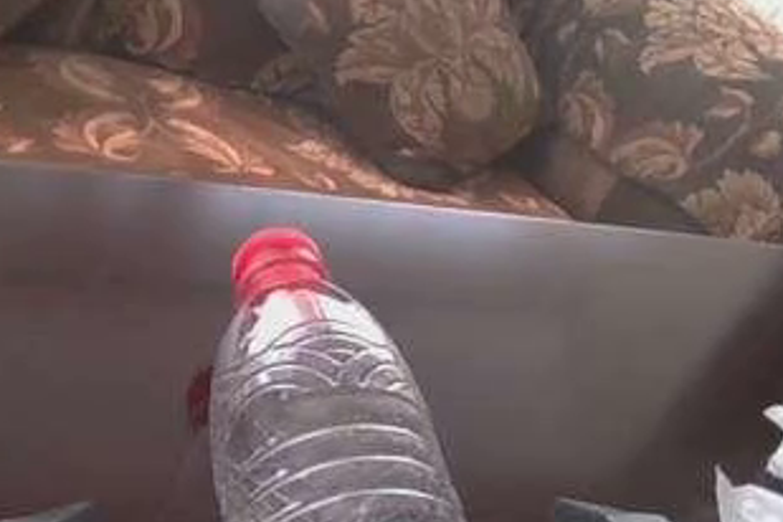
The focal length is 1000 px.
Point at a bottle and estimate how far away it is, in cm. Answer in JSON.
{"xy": [335, 492], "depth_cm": 23.9}
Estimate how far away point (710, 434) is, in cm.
40.7
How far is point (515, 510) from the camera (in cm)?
33.6
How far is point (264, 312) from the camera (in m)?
0.302
